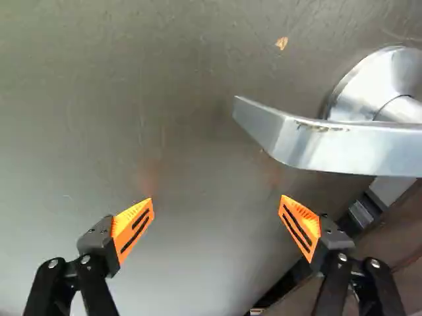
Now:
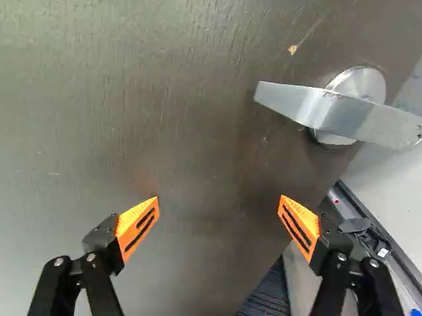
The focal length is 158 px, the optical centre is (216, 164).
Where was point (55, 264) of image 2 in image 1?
on the gripper
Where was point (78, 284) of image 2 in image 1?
on the gripper
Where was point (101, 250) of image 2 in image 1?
on the gripper
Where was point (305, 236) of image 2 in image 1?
on the gripper
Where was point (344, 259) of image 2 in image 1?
on the gripper
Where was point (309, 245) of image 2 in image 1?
on the gripper
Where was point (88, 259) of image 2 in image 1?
on the gripper
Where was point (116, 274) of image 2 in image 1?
on the gripper
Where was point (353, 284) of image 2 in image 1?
on the gripper
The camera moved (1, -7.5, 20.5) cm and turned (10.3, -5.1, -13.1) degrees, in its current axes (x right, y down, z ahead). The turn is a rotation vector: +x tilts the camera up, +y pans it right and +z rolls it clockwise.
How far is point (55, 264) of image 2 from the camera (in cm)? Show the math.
In image 1: it moves with the camera, so can't triangulate
Depth: about 9.8 cm
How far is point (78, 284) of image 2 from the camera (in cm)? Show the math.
In image 1: it moves with the camera, so can't triangulate
Depth: about 10.1 cm
